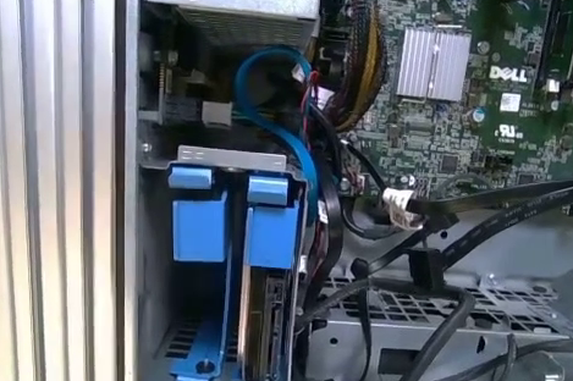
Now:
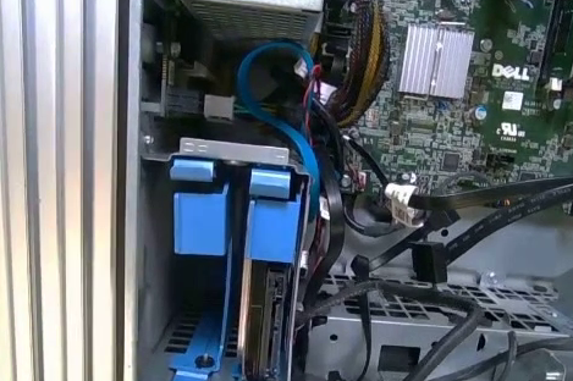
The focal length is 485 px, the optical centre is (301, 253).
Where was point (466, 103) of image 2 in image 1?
[464, 105]
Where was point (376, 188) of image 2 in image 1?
[375, 191]
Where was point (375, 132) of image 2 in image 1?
[373, 135]
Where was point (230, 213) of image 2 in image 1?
[229, 218]
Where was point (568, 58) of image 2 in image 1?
[565, 59]
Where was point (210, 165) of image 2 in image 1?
[208, 172]
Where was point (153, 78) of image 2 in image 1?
[151, 87]
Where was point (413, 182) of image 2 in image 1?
[412, 185]
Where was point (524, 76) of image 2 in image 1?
[522, 77]
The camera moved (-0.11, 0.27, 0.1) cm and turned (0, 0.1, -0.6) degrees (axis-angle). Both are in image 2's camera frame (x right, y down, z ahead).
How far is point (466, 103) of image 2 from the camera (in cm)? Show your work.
In image 1: (464, 105)
Lens distortion: small
Without the rotation = (464, 105) rotated by (0, -0.1, 0.6) degrees = (465, 107)
Parallax in y = 107 − 103 = 4 px, too small to triangulate
Depth by eye ≈ 32.6 cm
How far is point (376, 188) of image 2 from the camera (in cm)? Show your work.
In image 1: (375, 191)
Lens distortion: small
Without the rotation = (375, 191) rotated by (0, -0.1, 0.6) degrees = (375, 192)
Parallax in y = 192 − 188 = 4 px, too small to triangulate
Depth by eye ≈ 33.8 cm
